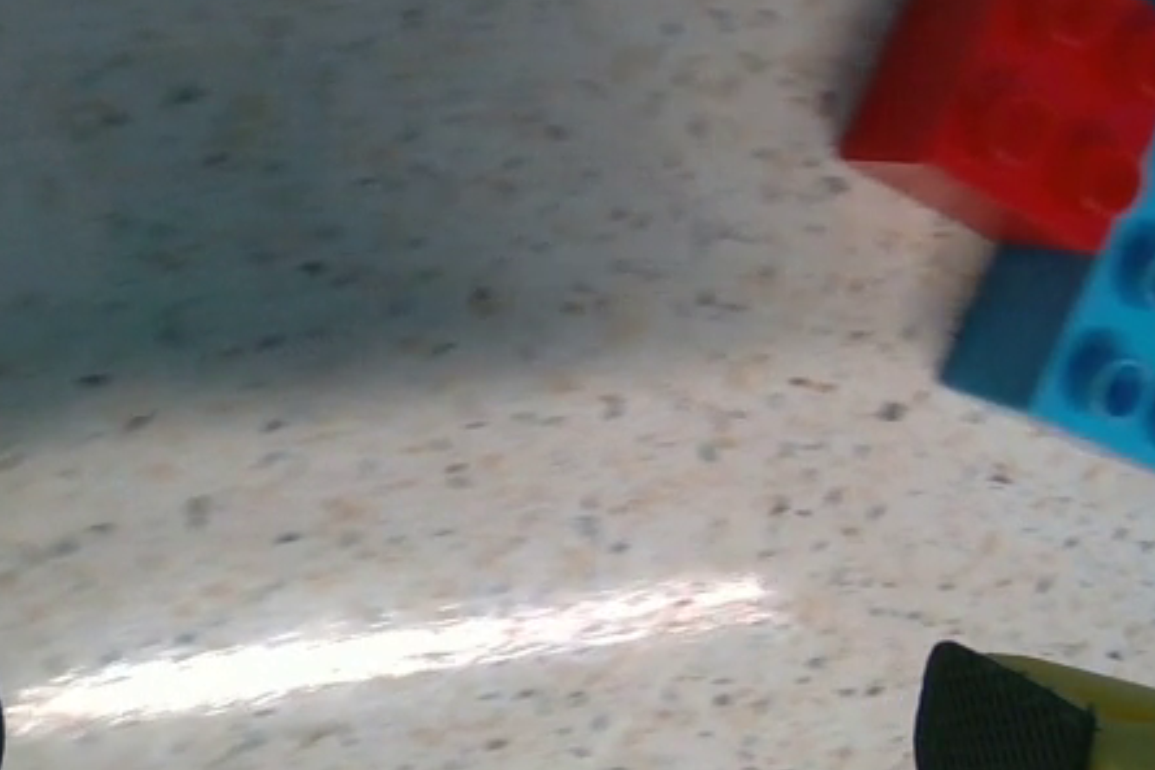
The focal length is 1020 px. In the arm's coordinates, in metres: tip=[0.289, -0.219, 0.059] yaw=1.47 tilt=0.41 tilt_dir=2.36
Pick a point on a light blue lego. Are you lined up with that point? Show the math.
Light blue lego: pixel (1125, 344)
Spot straight below the gripper: (369, 527)
Offset right in the image ≈ 0.102 m
Offset up in the image ≈ 0.024 m
Image right, in the arm's axes = (cos(yaw), sin(yaw)) = (cos(1.47), sin(1.47)) = (0.101, 0.995)
Image up, in the arm's axes = (-sin(yaw), cos(yaw)) = (-0.995, 0.101)
Move = offset right × image right + offset up × image up = 0.102 × (0.101, 0.995) + 0.024 × (-0.995, 0.101) = (-0.014, 0.104) m
Target = tip + move = (0.289, -0.219) + (-0.014, 0.104) = (0.275, -0.115) m
Length of the move = √((-0.014)² + 0.104²) = 0.105 m
Lined up (within 0.02 m)? 0.105 ≥ 0.02, so no
